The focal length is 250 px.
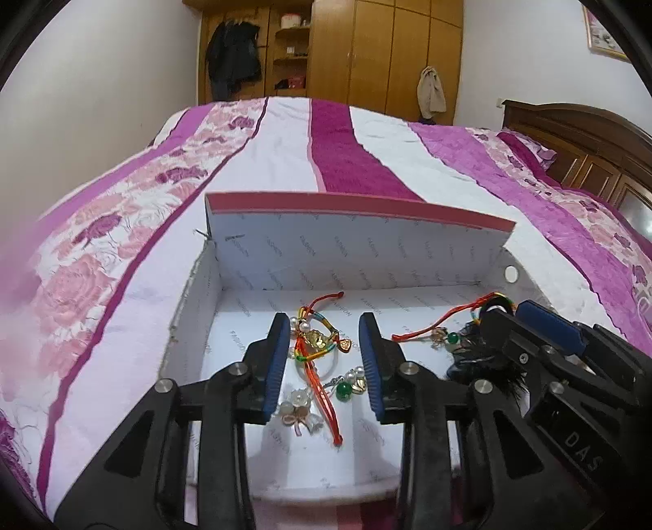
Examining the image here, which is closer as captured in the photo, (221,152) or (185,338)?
(185,338)

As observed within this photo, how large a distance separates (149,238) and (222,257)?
0.450ft

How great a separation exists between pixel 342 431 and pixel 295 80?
285.4 cm

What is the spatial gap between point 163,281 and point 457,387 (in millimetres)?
233

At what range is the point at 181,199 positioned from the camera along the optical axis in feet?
1.07

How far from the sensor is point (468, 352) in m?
0.14

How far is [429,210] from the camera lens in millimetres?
179

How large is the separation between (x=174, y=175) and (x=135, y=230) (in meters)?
0.22

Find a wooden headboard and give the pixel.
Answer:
(571, 135)

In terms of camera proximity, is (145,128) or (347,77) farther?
(347,77)

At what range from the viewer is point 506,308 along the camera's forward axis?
0.469 ft

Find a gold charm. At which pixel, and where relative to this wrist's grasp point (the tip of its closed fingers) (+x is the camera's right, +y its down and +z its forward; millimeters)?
[317,339], offset (-3, 20, 34)

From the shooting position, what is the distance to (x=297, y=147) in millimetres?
649

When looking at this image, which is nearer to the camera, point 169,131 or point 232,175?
point 232,175

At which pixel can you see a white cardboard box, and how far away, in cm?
(359,249), 19.7 cm

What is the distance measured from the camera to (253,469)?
93mm

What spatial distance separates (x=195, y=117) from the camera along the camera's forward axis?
86.6 centimetres

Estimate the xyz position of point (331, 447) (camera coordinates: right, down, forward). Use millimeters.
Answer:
(5, 103, 108)

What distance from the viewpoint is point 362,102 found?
2.10 m

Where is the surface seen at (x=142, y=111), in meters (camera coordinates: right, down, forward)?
(-1.554, -1.278, 1.457)
